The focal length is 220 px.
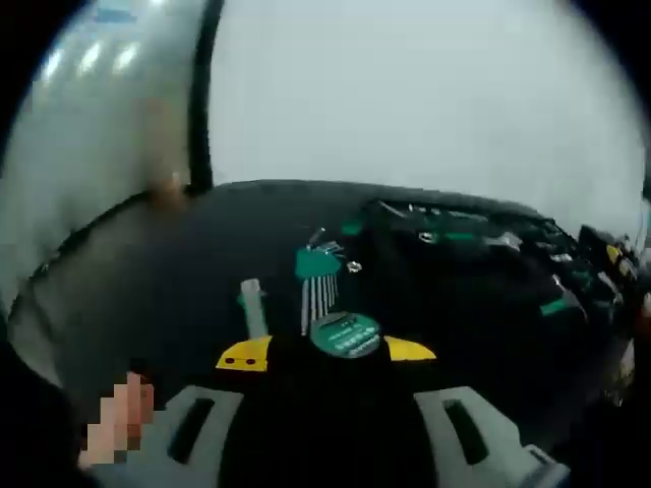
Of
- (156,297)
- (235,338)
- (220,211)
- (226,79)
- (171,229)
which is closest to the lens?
(235,338)

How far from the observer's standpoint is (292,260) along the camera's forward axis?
0.248 meters

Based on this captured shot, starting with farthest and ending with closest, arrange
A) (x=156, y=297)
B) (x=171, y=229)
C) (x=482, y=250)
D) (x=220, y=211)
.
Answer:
(x=220, y=211)
(x=171, y=229)
(x=482, y=250)
(x=156, y=297)

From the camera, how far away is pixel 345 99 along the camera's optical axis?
1.657 feet

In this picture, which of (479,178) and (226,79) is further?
(479,178)

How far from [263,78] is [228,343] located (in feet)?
2.182

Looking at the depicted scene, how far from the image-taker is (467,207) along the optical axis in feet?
1.242

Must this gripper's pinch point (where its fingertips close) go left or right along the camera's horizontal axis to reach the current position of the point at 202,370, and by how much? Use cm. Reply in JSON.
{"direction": "left", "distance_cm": 9.2}

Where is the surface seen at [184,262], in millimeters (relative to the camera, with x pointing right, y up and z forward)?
(-191, -25, 235)

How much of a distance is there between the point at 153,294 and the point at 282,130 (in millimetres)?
548

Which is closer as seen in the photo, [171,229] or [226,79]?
[171,229]

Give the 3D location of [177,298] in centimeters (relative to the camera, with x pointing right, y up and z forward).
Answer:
(-16.1, -5.8, 18.0)

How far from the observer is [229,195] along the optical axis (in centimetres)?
48.4

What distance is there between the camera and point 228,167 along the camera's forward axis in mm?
616

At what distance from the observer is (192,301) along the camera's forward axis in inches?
7.08

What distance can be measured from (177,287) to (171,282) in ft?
0.054

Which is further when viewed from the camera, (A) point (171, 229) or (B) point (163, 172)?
(B) point (163, 172)

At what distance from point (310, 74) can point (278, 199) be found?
392 mm

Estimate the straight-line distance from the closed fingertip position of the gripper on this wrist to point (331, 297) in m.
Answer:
0.073

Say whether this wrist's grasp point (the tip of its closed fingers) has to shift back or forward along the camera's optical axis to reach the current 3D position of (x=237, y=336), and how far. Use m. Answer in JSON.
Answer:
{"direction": "forward", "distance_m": 0.029}

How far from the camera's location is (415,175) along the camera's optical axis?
60.3 centimetres

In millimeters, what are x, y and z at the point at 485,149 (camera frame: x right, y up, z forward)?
(517, 311, 527)

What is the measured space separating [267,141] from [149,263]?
1.609 ft

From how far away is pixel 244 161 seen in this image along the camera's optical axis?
1.993 ft

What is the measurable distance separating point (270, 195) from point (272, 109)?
29.5 centimetres

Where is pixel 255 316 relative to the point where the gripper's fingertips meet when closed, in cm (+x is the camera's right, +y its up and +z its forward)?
(-6.3, -1.4, 4.9)

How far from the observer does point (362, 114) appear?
0.525 metres
